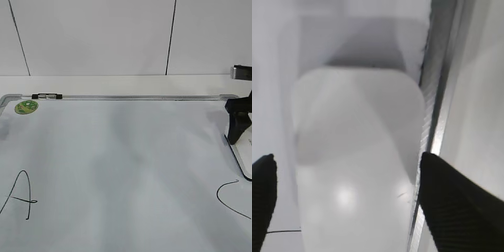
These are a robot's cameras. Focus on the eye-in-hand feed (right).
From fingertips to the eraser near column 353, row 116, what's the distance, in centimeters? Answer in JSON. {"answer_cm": 2.6}
